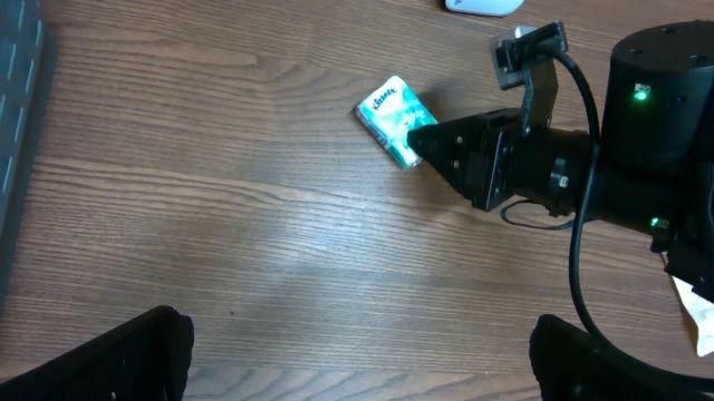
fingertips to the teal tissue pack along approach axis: 26.9 centimeters
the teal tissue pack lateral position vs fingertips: Right 3.2 centimeters
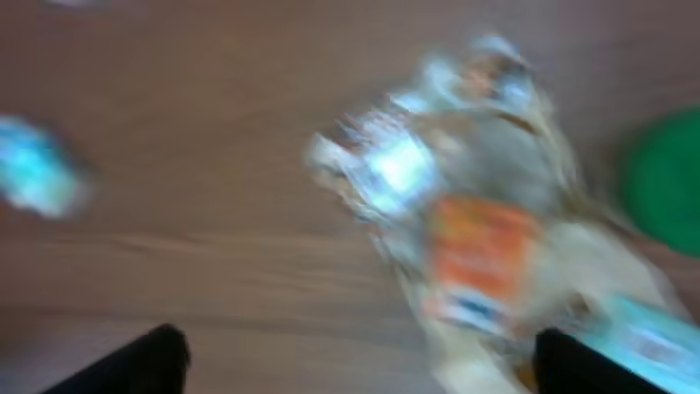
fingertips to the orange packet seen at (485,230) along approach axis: 10.7 centimeters
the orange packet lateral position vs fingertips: Right 6.2 centimeters
